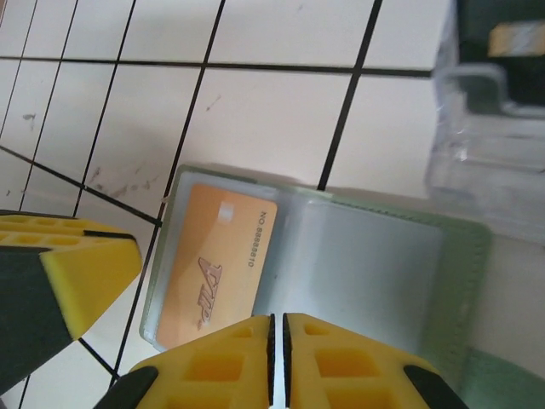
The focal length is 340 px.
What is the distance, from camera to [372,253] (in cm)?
12.6

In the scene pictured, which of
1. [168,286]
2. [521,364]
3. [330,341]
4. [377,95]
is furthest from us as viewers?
[168,286]

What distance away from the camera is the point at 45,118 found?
0.313 m

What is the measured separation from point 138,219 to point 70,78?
0.173m

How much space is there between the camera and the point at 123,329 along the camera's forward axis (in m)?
0.210

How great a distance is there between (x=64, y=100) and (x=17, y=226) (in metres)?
0.204

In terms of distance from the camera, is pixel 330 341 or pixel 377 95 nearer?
pixel 330 341

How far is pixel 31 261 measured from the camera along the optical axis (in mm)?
114

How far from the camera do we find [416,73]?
0.435 feet

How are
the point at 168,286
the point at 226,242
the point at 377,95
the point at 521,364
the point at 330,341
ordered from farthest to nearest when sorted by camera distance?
1. the point at 168,286
2. the point at 226,242
3. the point at 377,95
4. the point at 521,364
5. the point at 330,341

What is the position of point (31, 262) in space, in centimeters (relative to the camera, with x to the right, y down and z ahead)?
(-8.2, 1.9, 11.4)

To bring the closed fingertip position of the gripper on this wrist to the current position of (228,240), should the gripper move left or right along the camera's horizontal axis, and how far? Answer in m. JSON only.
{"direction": "left", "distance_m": 0.023}

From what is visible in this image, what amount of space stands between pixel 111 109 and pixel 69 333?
0.600 feet

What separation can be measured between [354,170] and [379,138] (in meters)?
0.016

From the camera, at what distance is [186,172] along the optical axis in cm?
19.5

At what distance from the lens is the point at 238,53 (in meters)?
0.188

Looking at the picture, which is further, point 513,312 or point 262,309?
point 262,309

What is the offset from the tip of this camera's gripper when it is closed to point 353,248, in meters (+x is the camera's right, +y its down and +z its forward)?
(0.029, -0.019, 0.037)

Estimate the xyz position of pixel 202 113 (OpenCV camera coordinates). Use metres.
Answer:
(-0.041, -0.055, 0.198)

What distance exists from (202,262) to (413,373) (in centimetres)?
12.4

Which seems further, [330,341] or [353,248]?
[353,248]

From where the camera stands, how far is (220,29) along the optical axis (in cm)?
19.9

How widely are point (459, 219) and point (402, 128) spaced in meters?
0.042

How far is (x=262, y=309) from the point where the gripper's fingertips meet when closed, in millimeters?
55

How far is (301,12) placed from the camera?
16.8 centimetres

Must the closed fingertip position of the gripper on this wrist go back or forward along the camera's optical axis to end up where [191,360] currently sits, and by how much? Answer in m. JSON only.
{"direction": "back", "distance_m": 0.025}

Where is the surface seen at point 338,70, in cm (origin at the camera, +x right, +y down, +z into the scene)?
(3.0, -6.3, 15.2)
